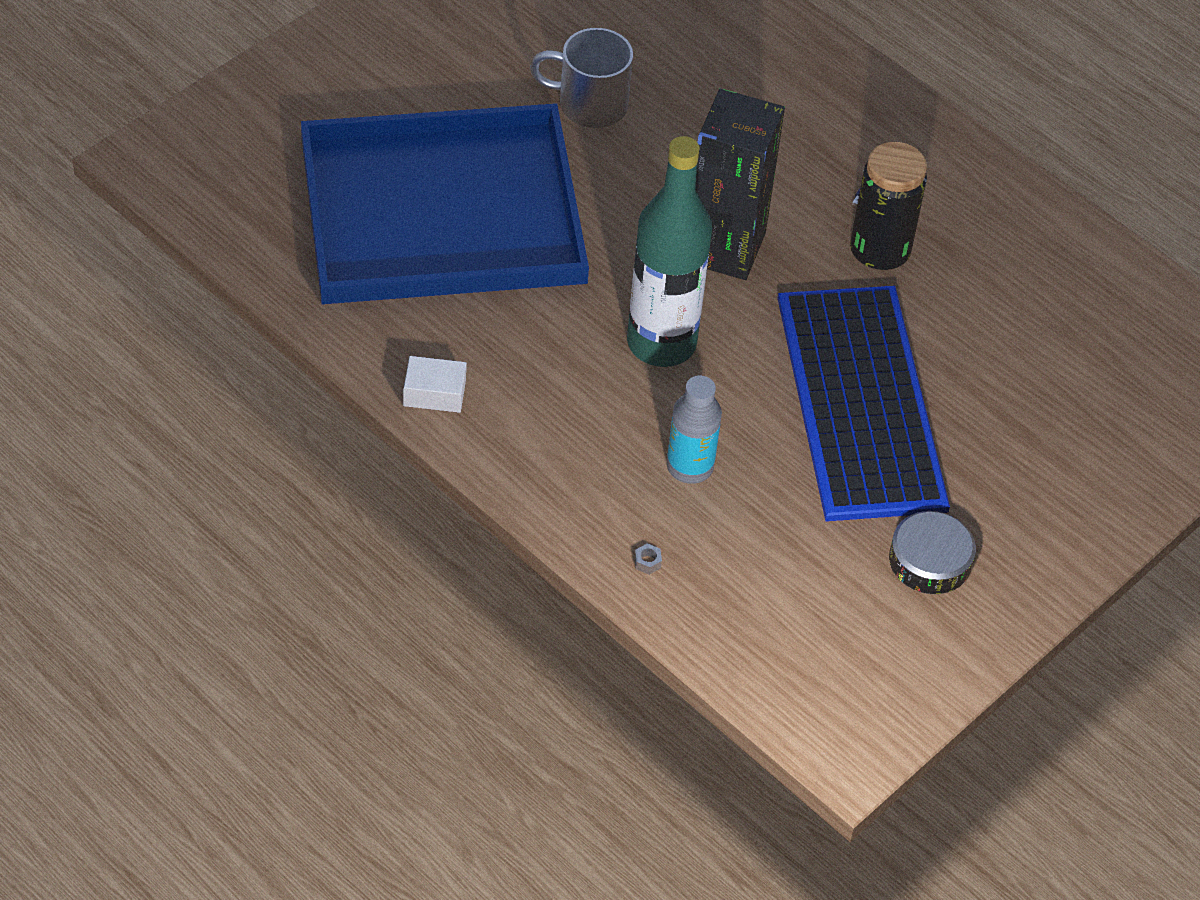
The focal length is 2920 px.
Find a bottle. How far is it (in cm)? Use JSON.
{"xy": [670, 265], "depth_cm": 298.9}
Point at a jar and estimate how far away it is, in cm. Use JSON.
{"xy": [889, 205], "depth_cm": 313.1}
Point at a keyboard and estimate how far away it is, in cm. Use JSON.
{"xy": [862, 404], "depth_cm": 308.3}
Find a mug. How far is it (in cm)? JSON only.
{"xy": [591, 76], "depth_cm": 326.4}
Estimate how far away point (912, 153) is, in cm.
313.5
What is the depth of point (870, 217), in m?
3.16
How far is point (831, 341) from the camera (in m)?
3.14
